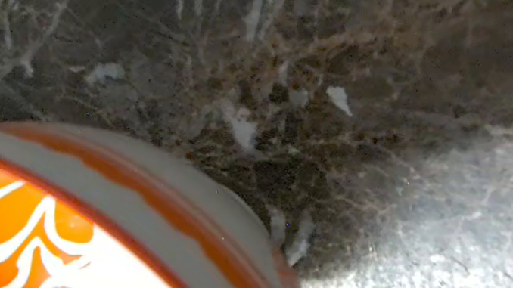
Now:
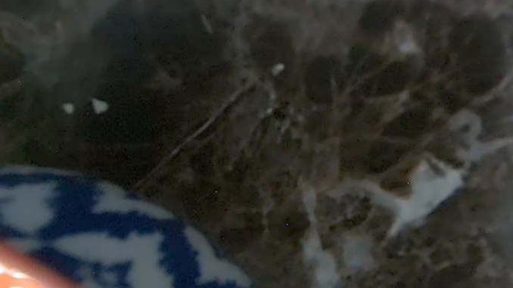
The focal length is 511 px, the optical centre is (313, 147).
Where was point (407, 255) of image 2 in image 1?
out of view
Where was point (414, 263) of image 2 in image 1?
out of view
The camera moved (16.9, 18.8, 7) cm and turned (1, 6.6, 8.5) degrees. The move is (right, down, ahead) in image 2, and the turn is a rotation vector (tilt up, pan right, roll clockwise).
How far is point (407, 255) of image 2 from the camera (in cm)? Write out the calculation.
In image 1: out of view, so can't triangulate
Estimated depth: about 11.3 cm
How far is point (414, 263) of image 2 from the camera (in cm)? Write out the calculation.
In image 1: out of view, so can't triangulate
Estimated depth: about 11.3 cm
